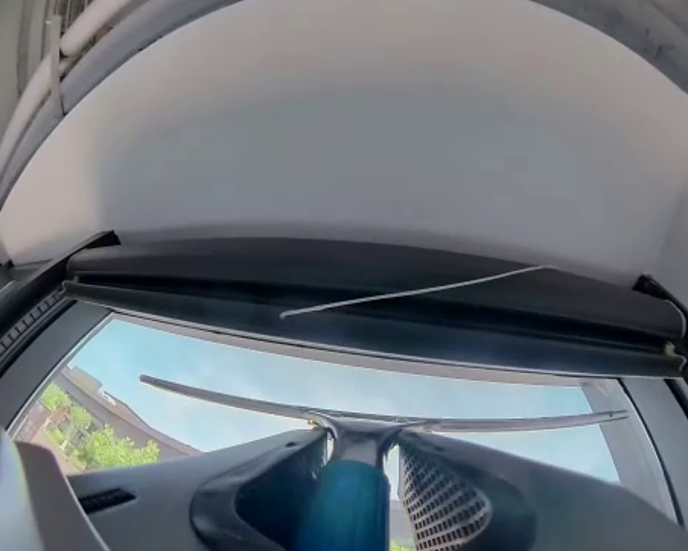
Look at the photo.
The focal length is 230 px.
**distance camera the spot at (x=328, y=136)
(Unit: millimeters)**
208 mm

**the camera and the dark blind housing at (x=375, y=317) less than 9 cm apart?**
no

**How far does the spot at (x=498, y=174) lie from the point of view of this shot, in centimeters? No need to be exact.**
18 cm

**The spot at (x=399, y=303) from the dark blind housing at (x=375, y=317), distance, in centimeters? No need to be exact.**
2 cm

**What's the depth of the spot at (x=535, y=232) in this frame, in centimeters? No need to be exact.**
20 cm

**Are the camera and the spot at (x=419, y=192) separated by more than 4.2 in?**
yes

